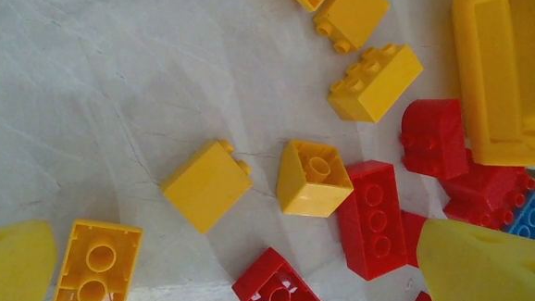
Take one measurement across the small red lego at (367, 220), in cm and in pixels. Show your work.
Real span: about 3.8 cm
Edge pixels: (339, 225), (401, 215)
Span in pixels = sqrt((401 - 339)^2 + (225 - 215)^2) = 63 px
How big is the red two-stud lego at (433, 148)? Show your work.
Real span: about 5.0 cm
Edge pixels: (429, 99), (436, 177)
Span in pixels = sqrt((436 - 429)^2 + (177 - 99)^2) = 78 px
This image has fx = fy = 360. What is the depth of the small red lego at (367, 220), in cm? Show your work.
Distance = focal length * real span / span in pixels = 360 * 3.8 / 63 = 21.7 cm
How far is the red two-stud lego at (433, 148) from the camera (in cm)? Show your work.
Distance = focal length * real span / span in pixels = 360 * 5.0 / 78 = 23.1 cm
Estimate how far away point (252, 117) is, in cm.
21.3
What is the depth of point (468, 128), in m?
0.25
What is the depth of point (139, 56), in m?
0.19
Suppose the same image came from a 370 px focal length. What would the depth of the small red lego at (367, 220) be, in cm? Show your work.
Distance = focal length * real span / span in pixels = 370 * 3.8 / 63 = 22.3 cm
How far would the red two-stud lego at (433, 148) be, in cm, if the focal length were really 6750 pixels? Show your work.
Distance = focal length * real span / span in pixels = 6750 * 5.0 / 78 = 432.7 cm
